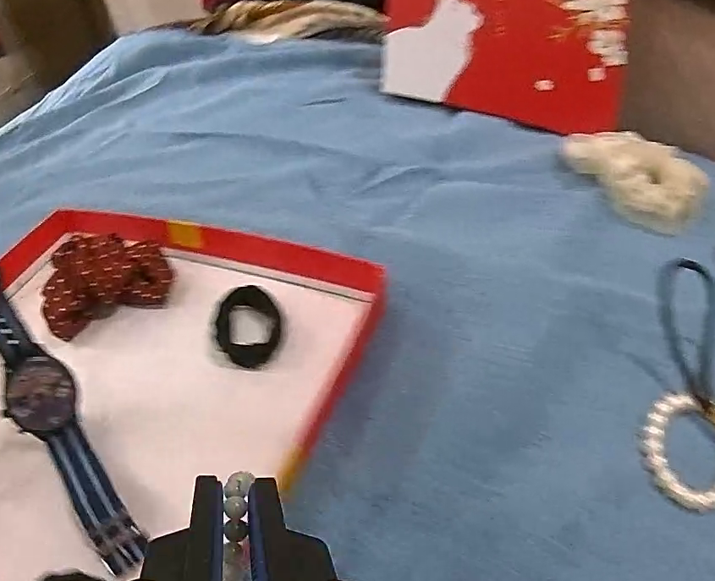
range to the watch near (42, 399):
193 mm
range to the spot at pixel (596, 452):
225 mm
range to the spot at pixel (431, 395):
250 mm
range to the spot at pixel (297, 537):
90 mm
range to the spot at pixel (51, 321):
267 mm
